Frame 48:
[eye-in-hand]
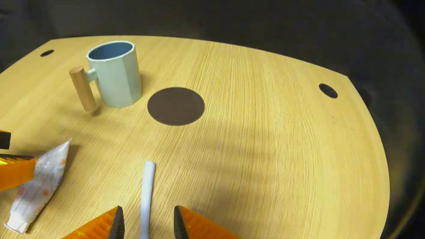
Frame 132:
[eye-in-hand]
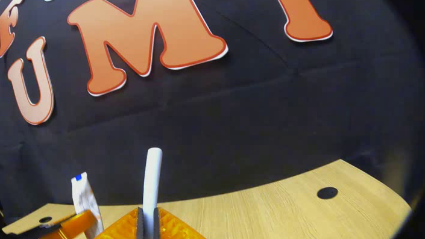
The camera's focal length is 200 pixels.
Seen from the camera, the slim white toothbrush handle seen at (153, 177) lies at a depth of 14 centimeters.
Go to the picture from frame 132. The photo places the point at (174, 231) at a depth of 10 centimeters.
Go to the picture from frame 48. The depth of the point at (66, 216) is 14 centimeters.
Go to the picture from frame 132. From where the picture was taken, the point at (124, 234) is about 9 centimeters away.
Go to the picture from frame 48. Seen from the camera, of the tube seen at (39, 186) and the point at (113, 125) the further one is the point at (113, 125).
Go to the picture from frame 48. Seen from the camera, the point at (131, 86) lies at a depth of 26 centimeters.
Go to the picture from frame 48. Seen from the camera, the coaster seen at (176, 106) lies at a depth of 29 centimeters.
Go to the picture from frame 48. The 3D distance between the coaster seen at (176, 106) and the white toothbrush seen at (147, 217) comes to 18 centimeters.
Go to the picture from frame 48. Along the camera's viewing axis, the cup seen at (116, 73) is 22 centimeters out.
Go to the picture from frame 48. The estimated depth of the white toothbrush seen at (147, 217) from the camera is 16 centimeters.
